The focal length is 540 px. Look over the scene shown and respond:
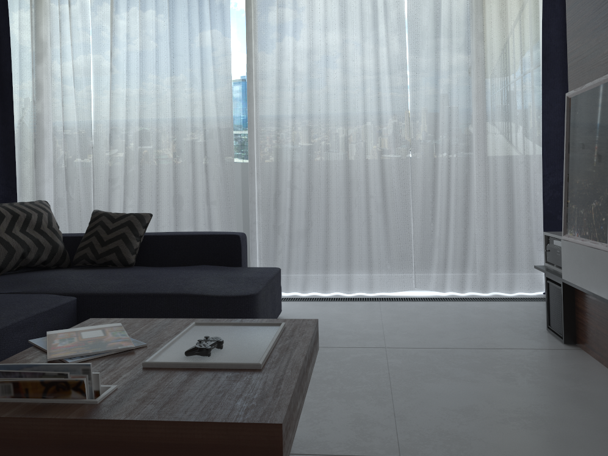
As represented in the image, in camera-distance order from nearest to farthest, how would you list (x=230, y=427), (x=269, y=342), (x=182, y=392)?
1. (x=230, y=427)
2. (x=182, y=392)
3. (x=269, y=342)

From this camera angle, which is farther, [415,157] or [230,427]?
[415,157]

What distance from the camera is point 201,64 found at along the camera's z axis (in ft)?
12.9

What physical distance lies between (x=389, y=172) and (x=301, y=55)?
1074 mm

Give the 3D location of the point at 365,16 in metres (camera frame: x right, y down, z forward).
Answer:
(0.44, -1.53, 3.78)

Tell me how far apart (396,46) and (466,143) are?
853 mm

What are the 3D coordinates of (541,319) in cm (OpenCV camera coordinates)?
(135, 52, 312)

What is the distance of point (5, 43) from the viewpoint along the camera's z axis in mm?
4065

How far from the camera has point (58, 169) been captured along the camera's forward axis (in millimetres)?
4165

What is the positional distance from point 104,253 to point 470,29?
2.85m

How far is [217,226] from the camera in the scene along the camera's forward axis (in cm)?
405

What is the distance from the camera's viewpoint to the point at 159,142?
4047 millimetres

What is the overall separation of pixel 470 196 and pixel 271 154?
1458 mm

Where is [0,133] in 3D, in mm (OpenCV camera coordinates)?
(-2346, -733, 4137)

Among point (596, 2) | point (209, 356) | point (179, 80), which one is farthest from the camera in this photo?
point (179, 80)

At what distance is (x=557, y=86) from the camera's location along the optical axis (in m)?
3.65

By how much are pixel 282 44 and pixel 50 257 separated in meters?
2.09

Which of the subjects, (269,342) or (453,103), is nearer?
(269,342)

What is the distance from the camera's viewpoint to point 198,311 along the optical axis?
2.56 meters

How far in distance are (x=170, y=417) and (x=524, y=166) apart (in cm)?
330

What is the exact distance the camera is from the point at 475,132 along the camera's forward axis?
3767 mm

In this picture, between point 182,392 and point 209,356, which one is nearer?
point 182,392

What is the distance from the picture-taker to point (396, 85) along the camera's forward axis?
3.80 meters
